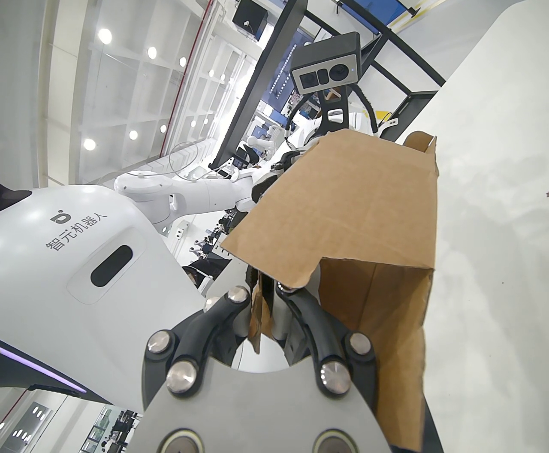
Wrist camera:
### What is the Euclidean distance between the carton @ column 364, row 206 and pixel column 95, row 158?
Close to 510 centimeters.

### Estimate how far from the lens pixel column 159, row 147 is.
That's 517 centimeters.

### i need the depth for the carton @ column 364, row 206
Close to 10 centimeters.

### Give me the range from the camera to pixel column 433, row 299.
That's 27 centimeters.

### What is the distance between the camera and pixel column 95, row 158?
Maybe 375 centimeters.

